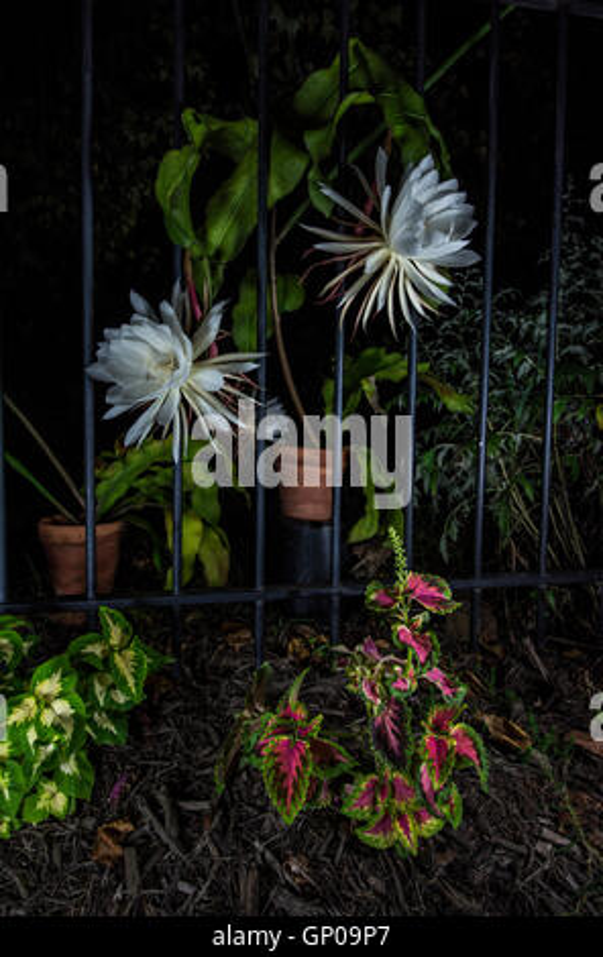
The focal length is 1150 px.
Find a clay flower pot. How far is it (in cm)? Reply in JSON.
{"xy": [74, 554], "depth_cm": 212.8}
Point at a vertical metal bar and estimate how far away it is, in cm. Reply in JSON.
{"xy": [551, 314], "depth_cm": 190.1}
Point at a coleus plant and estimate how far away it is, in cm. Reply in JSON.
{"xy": [388, 742], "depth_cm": 152.2}
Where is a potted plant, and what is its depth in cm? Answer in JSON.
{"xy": [363, 251], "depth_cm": 180.4}
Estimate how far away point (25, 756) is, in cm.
153.1
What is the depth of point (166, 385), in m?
1.724
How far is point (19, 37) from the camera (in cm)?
283.1
